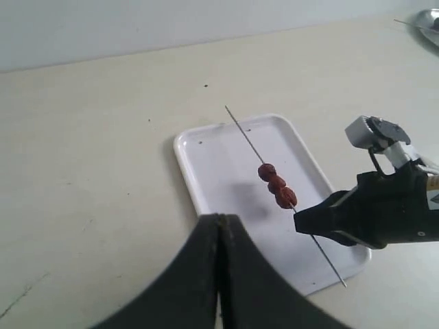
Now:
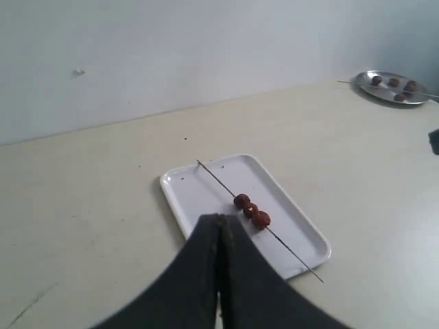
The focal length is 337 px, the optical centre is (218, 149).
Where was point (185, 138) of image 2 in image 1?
[206, 85]
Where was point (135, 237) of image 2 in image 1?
[142, 217]
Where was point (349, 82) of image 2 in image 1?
[407, 23]
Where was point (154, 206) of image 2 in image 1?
[166, 177]
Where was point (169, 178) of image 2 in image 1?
[184, 142]
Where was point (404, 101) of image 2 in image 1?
out of view
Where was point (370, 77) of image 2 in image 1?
[434, 17]
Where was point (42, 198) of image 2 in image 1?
[30, 154]
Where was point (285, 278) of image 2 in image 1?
[314, 287]
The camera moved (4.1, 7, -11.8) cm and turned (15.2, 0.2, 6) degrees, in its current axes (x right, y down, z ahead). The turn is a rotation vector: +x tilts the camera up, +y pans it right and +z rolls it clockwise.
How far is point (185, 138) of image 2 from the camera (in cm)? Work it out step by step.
In image 1: (206, 85)
Lens distortion: small
Without the rotation = (206, 85) rotated by (-15.2, -0.2, -6) degrees = (203, 177)
Disparity in y = 177 - 138 = 39 px
Pixels from centre = 177 - 149 = 28 px
Depth = (focal length * move down - pixels from centre * move ahead) / disparity = (337 * 7 - 28 * (-11.8)) / 39 = (2359 - (-330.4)) / 39 = 2689.4 / 39 = 69.0 cm
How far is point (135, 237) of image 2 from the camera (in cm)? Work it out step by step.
In image 1: (142, 217)
Lens distortion: small
Without the rotation = (142, 217) rotated by (-15.2, -0.2, -6) degrees = (146, 327)
Disparity in y = 327 - 237 = 90 px
Pixels from centre = 327 - 149 = 178 px
Depth = (focal length * move down - pixels from centre * move ahead) / disparity = (337 * 7 - 178 * (-11.8)) / 90 = (2359 - (-2100.4)) / 90 = 4459.4 / 90 = 49.5 cm
